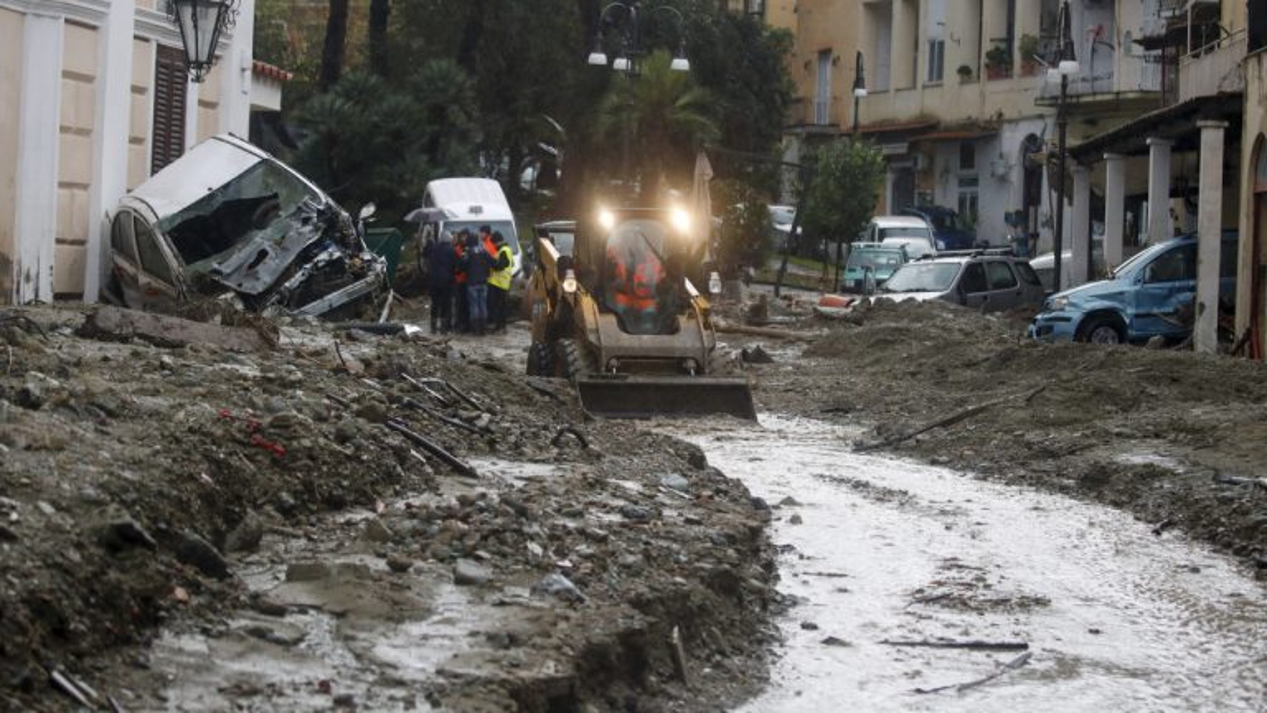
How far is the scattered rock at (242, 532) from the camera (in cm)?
898.0
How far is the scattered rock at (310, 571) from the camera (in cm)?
850.8
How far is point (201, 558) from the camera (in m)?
8.156
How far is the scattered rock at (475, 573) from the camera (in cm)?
901.6
